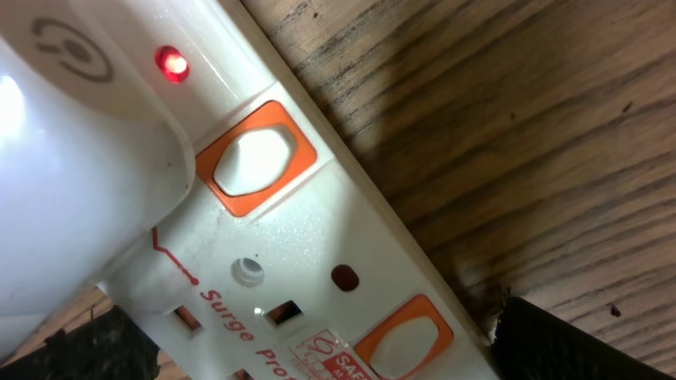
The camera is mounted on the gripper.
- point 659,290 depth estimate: 3.7 inches
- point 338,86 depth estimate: 3.3 inches
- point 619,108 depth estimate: 3.2 inches
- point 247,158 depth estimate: 2.7 inches
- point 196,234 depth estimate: 2.9 inches
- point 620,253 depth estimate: 3.6 inches
